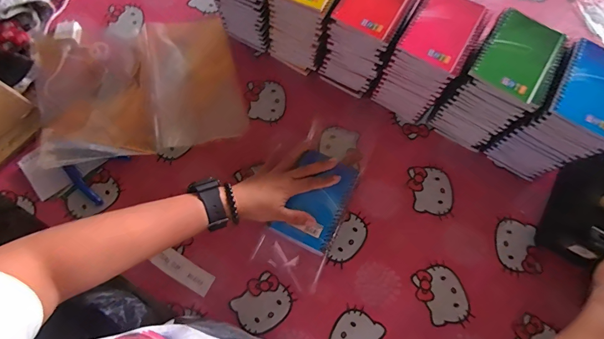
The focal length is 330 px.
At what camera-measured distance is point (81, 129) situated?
0.553 m

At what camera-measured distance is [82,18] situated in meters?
0.618

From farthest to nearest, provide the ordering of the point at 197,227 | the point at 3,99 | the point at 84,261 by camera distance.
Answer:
1. the point at 3,99
2. the point at 197,227
3. the point at 84,261

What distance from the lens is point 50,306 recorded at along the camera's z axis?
32.8 centimetres

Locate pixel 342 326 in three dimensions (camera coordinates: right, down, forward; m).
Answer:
(0.059, 0.226, 0.471)

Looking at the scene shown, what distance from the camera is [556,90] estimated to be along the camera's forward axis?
0.413 meters

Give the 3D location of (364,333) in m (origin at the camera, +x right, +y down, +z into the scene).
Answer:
(0.089, 0.235, 0.467)

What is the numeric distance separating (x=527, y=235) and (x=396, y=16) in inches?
15.47

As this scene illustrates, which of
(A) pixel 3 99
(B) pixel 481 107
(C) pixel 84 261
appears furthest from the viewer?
(A) pixel 3 99

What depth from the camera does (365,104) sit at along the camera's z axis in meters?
0.582

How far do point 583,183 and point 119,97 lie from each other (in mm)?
753

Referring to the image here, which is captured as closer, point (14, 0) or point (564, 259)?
point (564, 259)

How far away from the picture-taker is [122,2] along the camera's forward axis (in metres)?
0.636

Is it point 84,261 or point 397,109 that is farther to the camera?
point 397,109

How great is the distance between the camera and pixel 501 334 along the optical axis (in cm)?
46.7

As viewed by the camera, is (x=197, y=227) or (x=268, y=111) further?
(x=268, y=111)

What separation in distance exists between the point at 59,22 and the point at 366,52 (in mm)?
565

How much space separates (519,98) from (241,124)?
413 mm

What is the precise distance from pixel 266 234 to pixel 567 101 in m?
0.438

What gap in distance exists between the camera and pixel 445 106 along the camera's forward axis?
1.647 ft

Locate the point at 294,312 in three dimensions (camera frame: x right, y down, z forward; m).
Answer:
(-0.011, 0.208, 0.478)

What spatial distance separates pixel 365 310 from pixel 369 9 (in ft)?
1.412

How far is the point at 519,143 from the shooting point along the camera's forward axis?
1.590 ft
